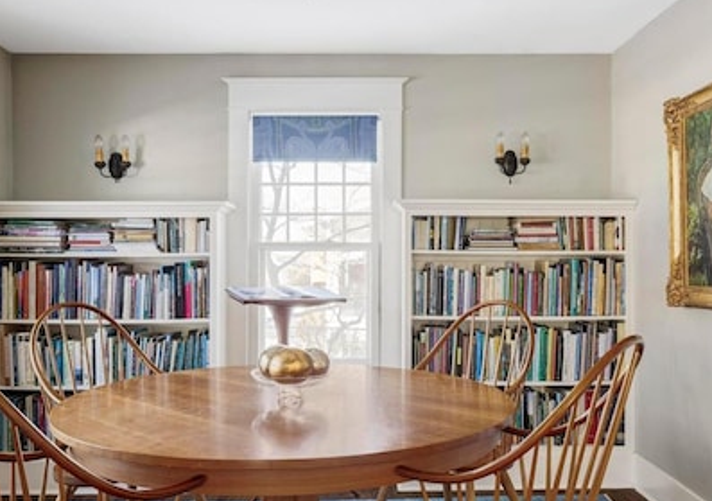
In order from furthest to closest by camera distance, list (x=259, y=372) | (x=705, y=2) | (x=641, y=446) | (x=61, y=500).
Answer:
(x=641, y=446)
(x=705, y=2)
(x=259, y=372)
(x=61, y=500)

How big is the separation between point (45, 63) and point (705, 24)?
340 cm

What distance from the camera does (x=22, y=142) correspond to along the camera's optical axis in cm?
379

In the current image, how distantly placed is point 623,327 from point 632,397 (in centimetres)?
38

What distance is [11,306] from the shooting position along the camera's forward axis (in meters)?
3.44

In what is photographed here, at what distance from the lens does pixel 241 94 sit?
376 cm

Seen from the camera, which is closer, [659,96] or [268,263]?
[659,96]

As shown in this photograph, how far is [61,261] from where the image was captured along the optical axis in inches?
139

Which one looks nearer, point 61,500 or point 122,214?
point 61,500

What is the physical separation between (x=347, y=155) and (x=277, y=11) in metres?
0.88

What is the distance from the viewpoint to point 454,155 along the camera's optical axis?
12.2 feet

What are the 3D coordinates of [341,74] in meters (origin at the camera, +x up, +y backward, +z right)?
(0.99, -3.75, -0.08)

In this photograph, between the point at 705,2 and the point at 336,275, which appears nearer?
the point at 705,2

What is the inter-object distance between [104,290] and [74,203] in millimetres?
462

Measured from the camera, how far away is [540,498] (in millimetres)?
3199

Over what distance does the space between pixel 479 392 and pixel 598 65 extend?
8.09 ft

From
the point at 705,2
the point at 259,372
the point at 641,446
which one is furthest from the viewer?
the point at 641,446

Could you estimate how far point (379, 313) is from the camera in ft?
12.0

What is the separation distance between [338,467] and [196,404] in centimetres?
67

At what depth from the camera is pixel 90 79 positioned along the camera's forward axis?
3.80 metres

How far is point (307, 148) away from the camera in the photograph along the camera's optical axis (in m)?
3.77

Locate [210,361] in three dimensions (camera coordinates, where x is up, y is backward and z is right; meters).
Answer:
(-0.59, -3.39, -0.76)

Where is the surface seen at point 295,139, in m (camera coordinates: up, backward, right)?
(0.63, -3.76, -0.34)
